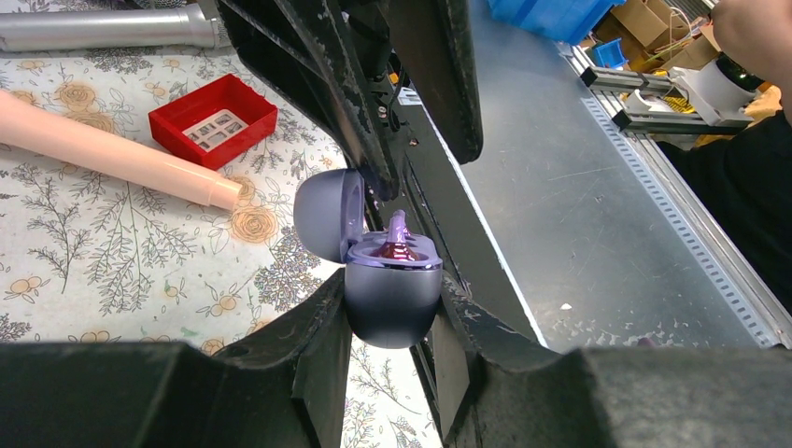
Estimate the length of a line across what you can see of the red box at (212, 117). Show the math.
True size ≈ 7.8 cm
Endpoints: (198, 88), (232, 159)
Apparent size = √((232 - 198)² + (159 - 88)²) = 79 px
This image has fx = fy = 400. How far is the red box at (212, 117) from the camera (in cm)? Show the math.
Depth = focal length · true size / apparent size = 400 · 7.8 / 79 = 39.5 cm
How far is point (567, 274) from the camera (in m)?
0.466
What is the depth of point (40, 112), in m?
0.309
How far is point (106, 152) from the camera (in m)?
0.318
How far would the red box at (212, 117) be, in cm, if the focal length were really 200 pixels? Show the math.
Depth = focal length · true size / apparent size = 200 · 7.8 / 79 = 19.7 cm
